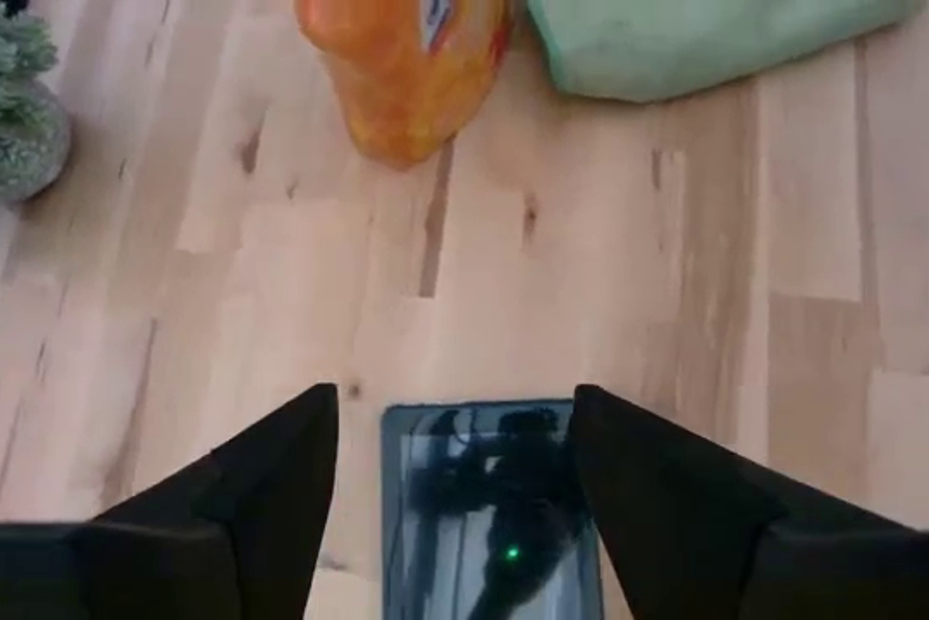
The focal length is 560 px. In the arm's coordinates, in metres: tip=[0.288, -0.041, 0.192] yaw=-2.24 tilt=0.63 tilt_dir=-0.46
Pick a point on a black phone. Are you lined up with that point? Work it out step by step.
Black phone: pixel (492, 500)
Spot straight below the gripper: (488, 448)
Error right in the image ≈ 0.002 m
Error up in the image ≈ -0.028 m
Image right, in the arm's axes = (cos(yaw), sin(yaw)) = (cos(-2.24), sin(-2.24)) = (-0.620, -0.784)
Image up, in the arm's axes = (-sin(yaw), cos(yaw)) = (0.784, -0.620)
Move = error right × image right + error up × image up = 0.002 × (-0.620, -0.784) + (-0.028) × (0.784, -0.620) = (-0.023, 0.016) m
Target = tip + move = (0.288, -0.041) + (-0.023, 0.016) = (0.265, -0.025) m
Distance to move = √((-0.023)² + 0.016²) = 0.028 m
Lined up (within 0.02 m)? 0.028 ≥ 0.02, so no
